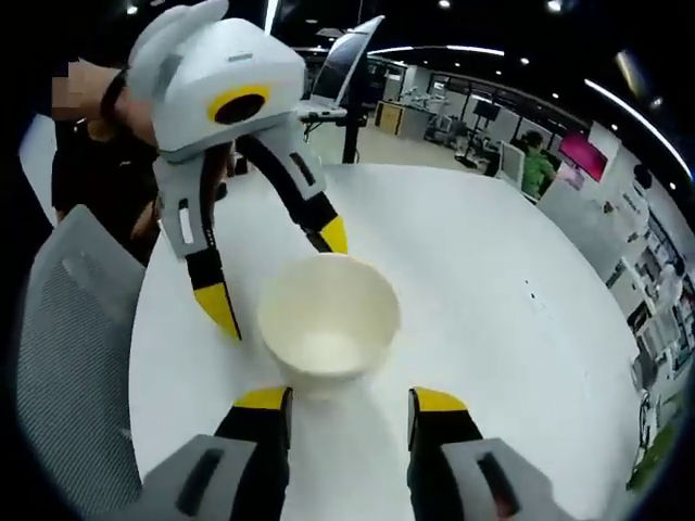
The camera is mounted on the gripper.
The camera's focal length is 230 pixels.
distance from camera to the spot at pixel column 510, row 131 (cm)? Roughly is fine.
Around 314 cm.
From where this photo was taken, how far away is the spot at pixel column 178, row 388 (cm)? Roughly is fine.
Around 16 cm.
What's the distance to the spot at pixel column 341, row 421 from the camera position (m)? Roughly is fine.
Around 0.17 m.
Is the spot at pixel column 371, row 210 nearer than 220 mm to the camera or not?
No.
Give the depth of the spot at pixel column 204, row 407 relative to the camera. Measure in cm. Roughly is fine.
Around 15 cm.
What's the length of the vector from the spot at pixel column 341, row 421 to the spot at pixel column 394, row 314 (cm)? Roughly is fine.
Around 13 cm.
